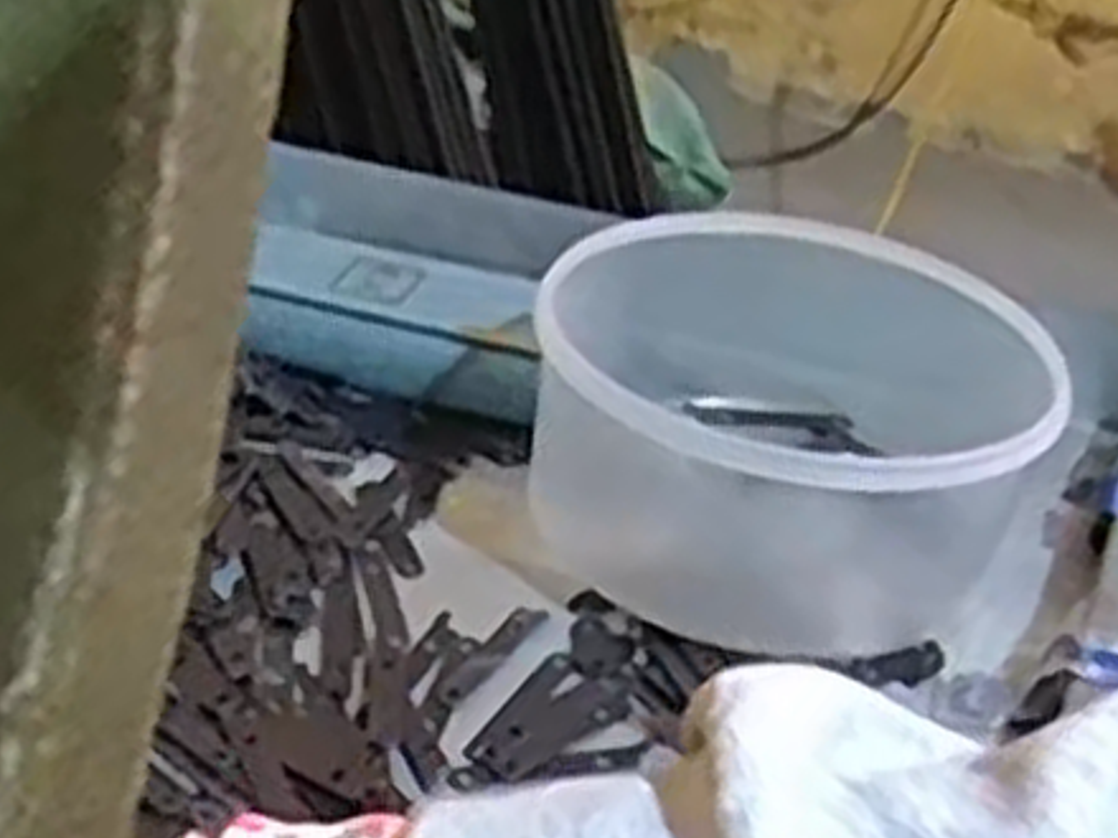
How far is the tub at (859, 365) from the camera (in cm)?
54.5
